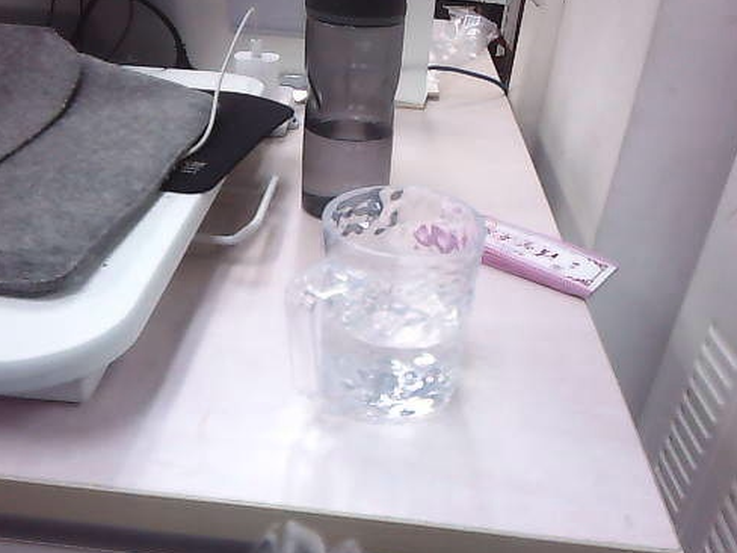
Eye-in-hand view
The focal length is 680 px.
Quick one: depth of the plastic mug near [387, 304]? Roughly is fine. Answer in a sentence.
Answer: The distance from the camera to the plastic mug near [387, 304] is 0.32 m.
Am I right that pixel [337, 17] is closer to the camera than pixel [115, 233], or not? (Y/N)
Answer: N
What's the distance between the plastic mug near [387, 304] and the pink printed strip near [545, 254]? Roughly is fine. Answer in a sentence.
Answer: The segment joining the plastic mug near [387, 304] and the pink printed strip near [545, 254] has a length of 0.21 m.
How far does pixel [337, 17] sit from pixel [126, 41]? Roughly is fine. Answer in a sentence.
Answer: The real-world distance between pixel [126, 41] and pixel [337, 17] is approximately 0.40 m.
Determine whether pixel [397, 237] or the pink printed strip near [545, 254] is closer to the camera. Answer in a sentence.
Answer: For pixel [397, 237] versus the pink printed strip near [545, 254], closer to the camera is pixel [397, 237].
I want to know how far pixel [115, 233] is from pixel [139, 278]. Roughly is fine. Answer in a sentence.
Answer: The distance separating pixel [115, 233] and pixel [139, 278] is roughly 0.04 m.
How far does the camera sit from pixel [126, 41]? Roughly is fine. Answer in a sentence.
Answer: Looking through the camera, pixel [126, 41] is about 0.77 m away.
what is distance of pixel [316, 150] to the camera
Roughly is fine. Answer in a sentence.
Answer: Pixel [316, 150] lies at roughly 0.52 m from the camera.
